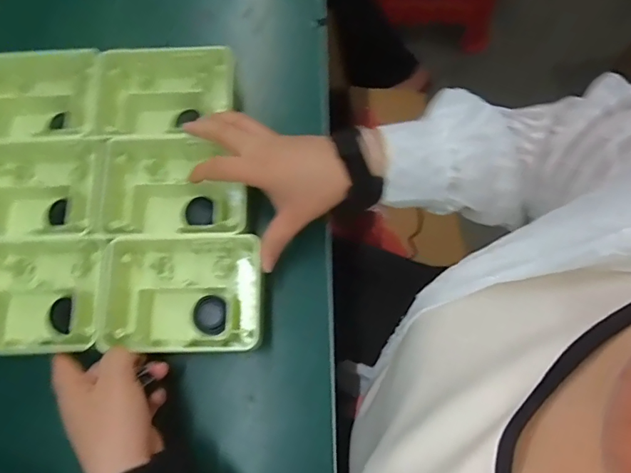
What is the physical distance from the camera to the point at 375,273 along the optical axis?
0.666 m

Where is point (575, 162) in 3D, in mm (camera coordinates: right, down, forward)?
(200, -57, 365)

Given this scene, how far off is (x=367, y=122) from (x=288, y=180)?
2.004 feet

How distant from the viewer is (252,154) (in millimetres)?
403

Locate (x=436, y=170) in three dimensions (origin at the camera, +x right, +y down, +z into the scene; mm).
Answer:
(103, -56, 397)

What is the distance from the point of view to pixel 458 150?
0.392 meters

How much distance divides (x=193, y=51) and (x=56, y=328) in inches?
12.33

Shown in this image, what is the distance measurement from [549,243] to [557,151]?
0.470 ft

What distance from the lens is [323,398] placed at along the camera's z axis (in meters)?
0.442

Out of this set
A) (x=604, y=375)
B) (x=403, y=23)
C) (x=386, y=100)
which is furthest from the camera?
(x=403, y=23)

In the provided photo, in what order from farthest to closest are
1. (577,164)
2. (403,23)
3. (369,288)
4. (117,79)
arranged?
(403,23)
(369,288)
(117,79)
(577,164)

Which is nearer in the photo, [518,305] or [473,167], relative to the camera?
[518,305]

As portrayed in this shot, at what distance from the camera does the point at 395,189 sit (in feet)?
1.349

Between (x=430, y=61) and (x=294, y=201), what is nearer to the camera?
(x=294, y=201)

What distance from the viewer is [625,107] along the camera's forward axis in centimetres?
35.0

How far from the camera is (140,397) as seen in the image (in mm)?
356

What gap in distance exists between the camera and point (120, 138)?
0.454 metres

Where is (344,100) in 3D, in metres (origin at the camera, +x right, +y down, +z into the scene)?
(0.057, -0.281, 0.953)

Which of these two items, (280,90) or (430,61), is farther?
(430,61)

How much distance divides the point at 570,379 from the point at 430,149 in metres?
0.223

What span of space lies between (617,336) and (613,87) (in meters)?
0.245

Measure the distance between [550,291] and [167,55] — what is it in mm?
432

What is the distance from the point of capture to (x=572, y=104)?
397mm
